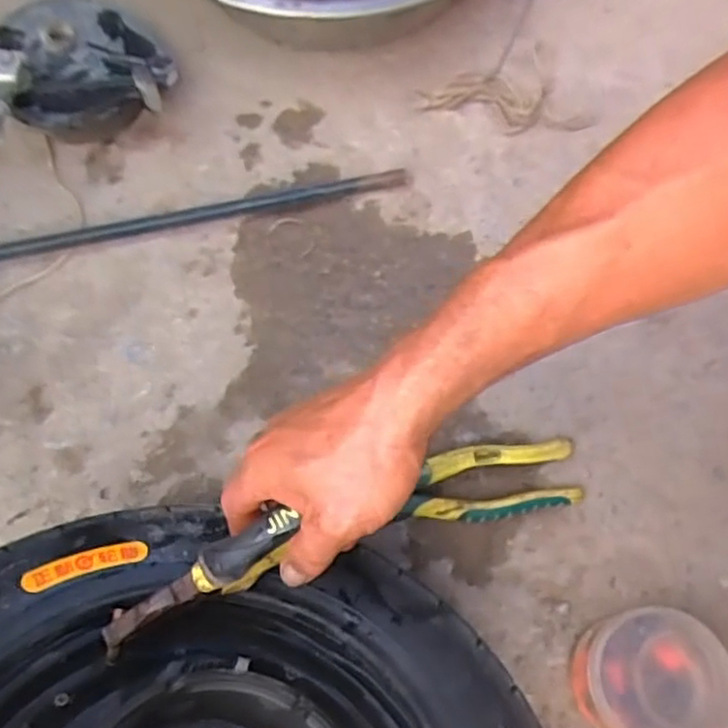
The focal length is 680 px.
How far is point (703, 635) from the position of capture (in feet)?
1.356

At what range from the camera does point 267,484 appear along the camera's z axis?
13.71 inches

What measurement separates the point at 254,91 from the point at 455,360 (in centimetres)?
46.8

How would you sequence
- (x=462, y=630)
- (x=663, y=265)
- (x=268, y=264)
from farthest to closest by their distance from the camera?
(x=268, y=264) → (x=462, y=630) → (x=663, y=265)

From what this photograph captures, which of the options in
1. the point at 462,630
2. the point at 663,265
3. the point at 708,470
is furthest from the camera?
the point at 708,470

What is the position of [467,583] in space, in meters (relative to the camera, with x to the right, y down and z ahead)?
(0.074, 0.158, 0.484)

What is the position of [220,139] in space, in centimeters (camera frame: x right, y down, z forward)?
(-13.6, -21.1, 65.4)

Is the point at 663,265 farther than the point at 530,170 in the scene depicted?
No

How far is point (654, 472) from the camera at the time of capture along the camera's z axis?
0.517 m

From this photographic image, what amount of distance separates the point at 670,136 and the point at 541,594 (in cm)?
33.1

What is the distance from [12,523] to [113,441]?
9.4 cm

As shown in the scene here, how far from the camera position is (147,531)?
16.11 inches

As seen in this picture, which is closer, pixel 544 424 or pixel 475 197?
pixel 544 424

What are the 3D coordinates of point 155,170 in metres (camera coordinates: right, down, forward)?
(-0.192, -0.177, 0.634)

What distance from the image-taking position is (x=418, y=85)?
674 millimetres

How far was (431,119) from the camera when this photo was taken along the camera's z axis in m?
0.661

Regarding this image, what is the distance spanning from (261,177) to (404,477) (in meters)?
0.396

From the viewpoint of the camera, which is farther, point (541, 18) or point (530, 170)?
point (541, 18)

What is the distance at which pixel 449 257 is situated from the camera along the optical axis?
592 mm

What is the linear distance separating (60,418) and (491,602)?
35.9cm

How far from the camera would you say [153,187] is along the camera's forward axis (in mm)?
628

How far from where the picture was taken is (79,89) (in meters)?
0.614

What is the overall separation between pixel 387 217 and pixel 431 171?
6.3 centimetres
